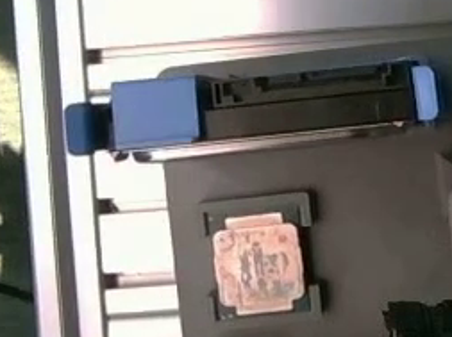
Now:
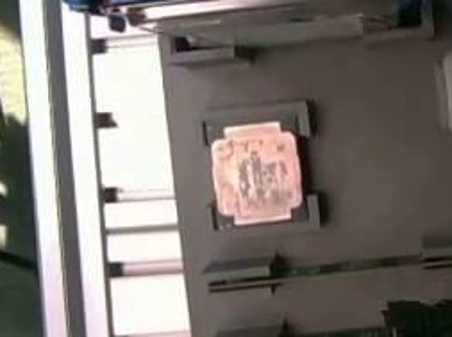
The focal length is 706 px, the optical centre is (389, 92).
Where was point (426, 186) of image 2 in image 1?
[427, 273]
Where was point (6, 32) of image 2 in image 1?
[1, 61]
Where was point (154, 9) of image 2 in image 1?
[160, 152]
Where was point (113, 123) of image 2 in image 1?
[114, 208]
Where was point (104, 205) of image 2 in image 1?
[105, 292]
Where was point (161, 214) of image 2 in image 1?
[162, 299]
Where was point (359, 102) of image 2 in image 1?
[361, 190]
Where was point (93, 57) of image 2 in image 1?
hidden
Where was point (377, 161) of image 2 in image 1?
[379, 248]
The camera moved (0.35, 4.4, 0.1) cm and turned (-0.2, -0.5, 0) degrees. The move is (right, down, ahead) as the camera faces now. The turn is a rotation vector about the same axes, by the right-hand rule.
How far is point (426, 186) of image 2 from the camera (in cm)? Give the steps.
Match in image 1: (427, 273)
Lens distortion: small
Without the rotation = (427, 273) rotated by (0.2, 0.5, 0) degrees = (433, 270)
Parallax in y = 270 − 186 = 84 px
Pixels from centre = 270 − 92 = 178 px
Depth = (focal length × move down − pixels from centre × move ahead) / parallax = (706 × 4.4 − 178 × 0.1) / 84 = (3106.4 − 17.8) / 84 = 3088.6 / 84 = 36.8 cm
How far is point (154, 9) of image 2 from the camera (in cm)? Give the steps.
Match in image 1: (160, 152)
Lens distortion: small
Without the rotation = (160, 152) rotated by (0.2, 0.5, 0) degrees = (167, 149)
Parallax in y = 149 − 9 = 140 px
Pixels from centre = 149 − 92 = 57 px
Depth = (focal length × move down − pixels from centre × move ahead) / parallax = (706 × 4.4 − 57 × 0.1) / 140 = (3106.4 − 5.7) / 140 = 3100.7 / 140 = 22.1 cm
